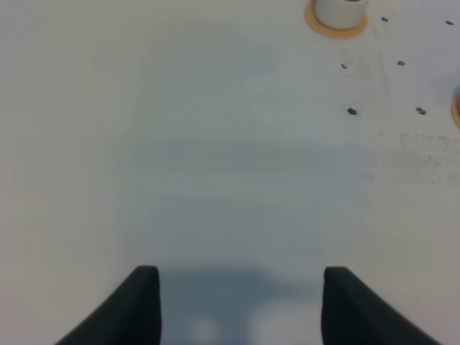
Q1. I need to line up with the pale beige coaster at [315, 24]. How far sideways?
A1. 87 millimeters to the right.

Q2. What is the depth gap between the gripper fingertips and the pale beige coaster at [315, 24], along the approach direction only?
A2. 401 millimeters.

